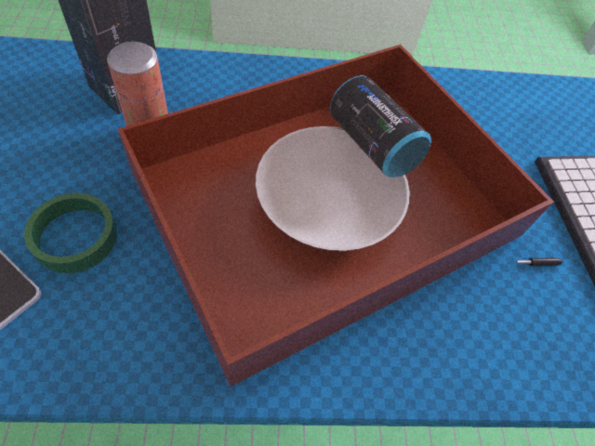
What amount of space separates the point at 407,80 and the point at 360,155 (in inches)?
5.93

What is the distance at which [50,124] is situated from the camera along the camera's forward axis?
24.62 inches

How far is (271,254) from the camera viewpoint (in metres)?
0.55

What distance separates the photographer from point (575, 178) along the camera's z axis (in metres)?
0.64

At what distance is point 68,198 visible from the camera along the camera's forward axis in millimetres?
538

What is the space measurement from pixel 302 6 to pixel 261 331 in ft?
4.84

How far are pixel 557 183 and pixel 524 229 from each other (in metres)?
0.11

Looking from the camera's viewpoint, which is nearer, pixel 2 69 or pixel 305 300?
pixel 305 300

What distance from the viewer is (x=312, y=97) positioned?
65.3cm

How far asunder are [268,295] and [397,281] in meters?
0.14

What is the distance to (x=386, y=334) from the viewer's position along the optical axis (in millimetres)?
509

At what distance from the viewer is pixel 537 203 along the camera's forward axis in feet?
1.80

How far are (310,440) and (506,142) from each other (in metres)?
0.78

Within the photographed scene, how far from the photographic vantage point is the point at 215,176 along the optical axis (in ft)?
1.97

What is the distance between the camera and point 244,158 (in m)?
0.62

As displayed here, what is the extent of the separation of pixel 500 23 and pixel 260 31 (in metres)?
1.06

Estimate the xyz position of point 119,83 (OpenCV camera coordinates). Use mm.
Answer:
(-196, -154, 520)

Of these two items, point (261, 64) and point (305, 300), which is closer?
point (305, 300)

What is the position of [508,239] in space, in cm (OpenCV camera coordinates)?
(25.4, 2.0, 57.1)

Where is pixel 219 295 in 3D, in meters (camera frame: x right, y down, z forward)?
(-0.084, 0.079, 0.513)
